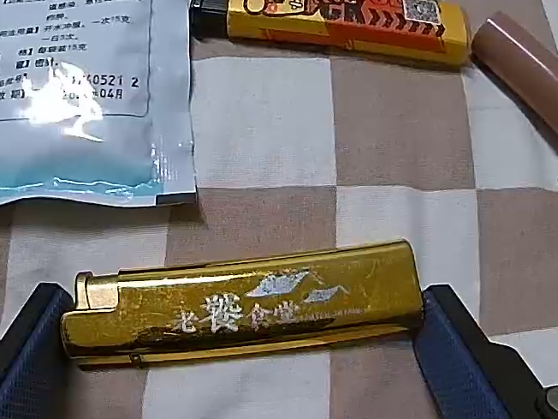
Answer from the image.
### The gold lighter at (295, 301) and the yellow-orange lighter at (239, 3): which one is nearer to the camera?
gold lighter

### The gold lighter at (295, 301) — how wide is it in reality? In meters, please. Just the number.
0.020

